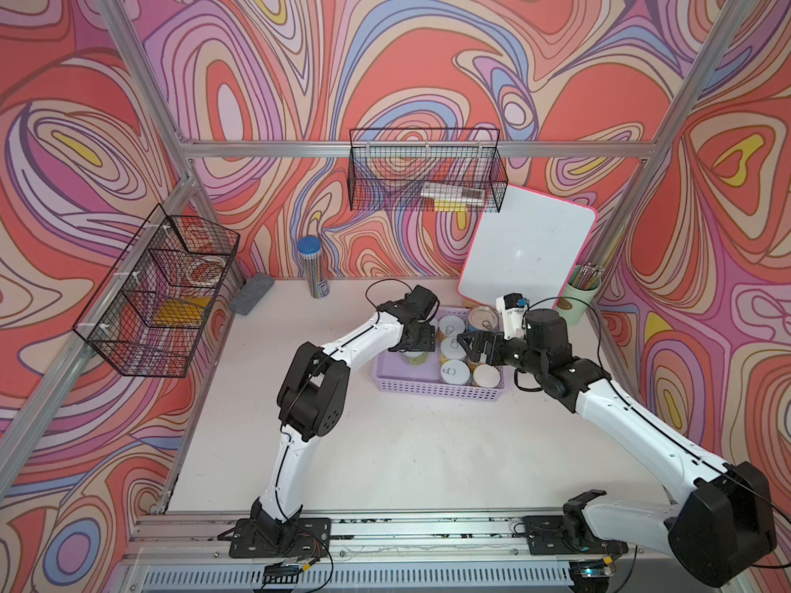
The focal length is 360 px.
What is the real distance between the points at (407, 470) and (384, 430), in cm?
11.4
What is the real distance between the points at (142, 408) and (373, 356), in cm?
55.8
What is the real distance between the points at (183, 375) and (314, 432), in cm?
31.7
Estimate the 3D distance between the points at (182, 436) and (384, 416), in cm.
52.9
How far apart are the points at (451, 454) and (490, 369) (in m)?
0.23
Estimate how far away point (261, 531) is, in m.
0.65
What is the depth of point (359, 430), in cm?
90.6
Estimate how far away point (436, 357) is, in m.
1.03
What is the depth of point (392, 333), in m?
0.67
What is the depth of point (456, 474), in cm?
84.1
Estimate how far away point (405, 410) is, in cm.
93.9
